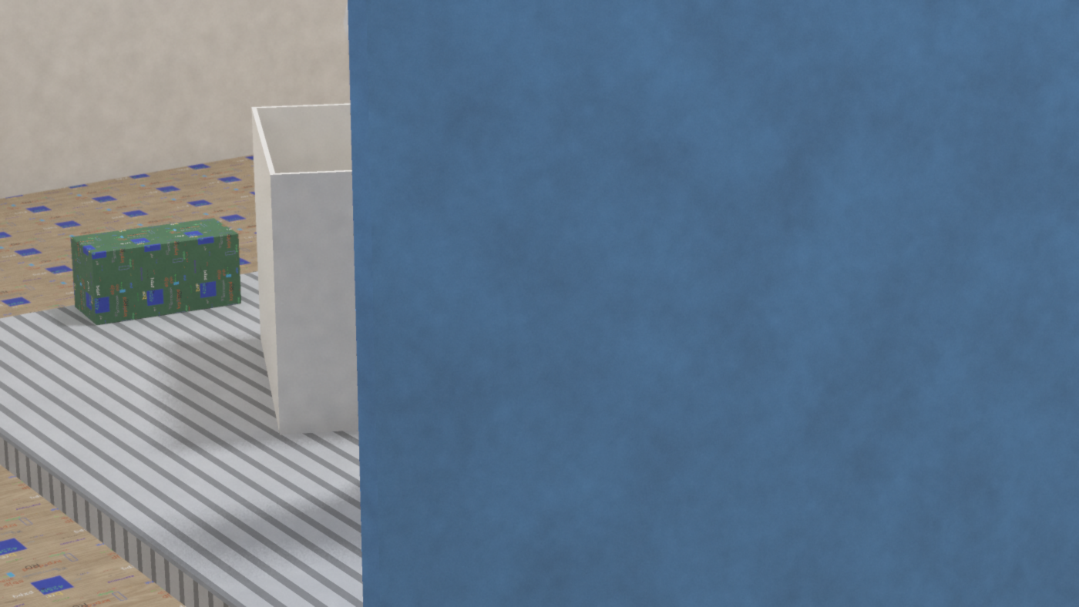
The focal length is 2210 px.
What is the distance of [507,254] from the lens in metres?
1.300

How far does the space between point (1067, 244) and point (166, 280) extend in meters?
0.911

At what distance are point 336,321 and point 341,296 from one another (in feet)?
0.072

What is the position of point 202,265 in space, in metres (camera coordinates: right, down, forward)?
(-0.326, -0.037, 2.139)

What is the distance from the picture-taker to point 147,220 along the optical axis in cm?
530.1

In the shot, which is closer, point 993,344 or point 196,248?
point 993,344

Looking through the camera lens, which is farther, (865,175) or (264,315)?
(264,315)

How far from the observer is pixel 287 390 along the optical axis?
1810mm

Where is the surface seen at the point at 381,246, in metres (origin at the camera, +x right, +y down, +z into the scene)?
(-0.089, -0.032, 1.247)

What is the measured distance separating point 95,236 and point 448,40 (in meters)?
0.976

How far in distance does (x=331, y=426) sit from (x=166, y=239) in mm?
391

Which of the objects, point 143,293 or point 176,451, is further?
point 143,293

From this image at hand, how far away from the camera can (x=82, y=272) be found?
6.943 feet

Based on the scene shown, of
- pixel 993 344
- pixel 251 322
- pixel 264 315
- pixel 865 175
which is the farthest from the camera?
pixel 251 322

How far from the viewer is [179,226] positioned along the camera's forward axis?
2.171m

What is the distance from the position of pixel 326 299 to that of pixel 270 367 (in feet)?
0.455

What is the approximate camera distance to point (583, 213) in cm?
132.5

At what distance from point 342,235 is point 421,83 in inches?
21.91

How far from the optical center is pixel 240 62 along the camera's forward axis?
586.7 cm

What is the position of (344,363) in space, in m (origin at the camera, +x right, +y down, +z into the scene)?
(-0.159, 0.049, 1.812)

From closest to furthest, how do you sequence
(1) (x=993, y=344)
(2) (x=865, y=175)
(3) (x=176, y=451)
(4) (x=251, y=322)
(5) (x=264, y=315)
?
1. (2) (x=865, y=175)
2. (1) (x=993, y=344)
3. (3) (x=176, y=451)
4. (5) (x=264, y=315)
5. (4) (x=251, y=322)

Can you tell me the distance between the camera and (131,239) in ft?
6.971

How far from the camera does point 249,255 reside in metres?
5.010
